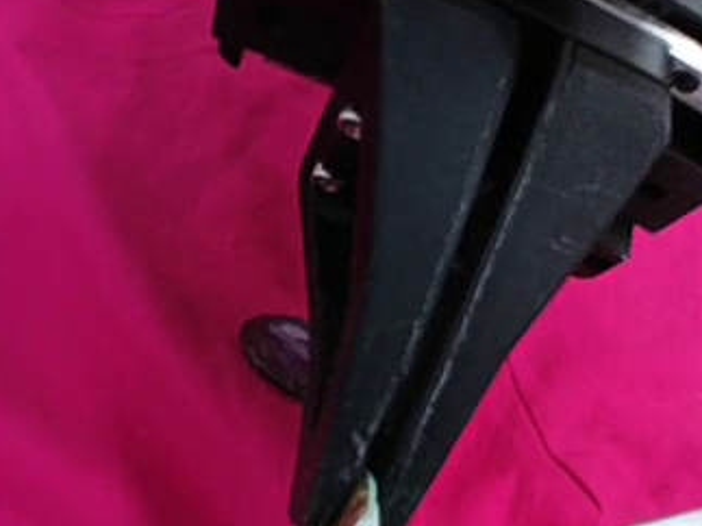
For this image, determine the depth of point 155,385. roughly 181 mm
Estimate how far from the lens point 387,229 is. roughly 97 mm
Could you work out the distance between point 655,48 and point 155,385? roughly 138 mm
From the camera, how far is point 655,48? roughly 106 mm
